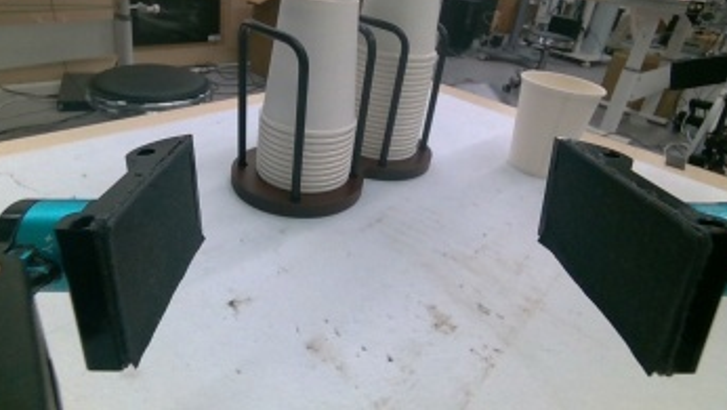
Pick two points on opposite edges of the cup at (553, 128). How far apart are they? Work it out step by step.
True size ≈ 10.4 cm
Opposite edges: (544, 176), (564, 77)
Size in the image = √((564 - 544)² + (176 - 77)²) = 101 px
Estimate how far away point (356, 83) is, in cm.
36.7
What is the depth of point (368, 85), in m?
0.348
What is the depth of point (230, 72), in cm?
282.6
